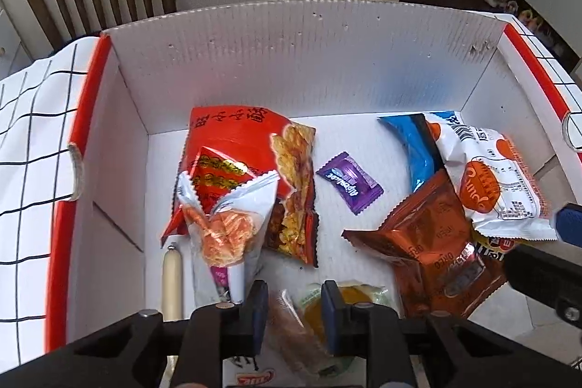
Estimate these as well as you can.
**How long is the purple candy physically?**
1.7 in

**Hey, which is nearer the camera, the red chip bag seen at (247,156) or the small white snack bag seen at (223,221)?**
the small white snack bag

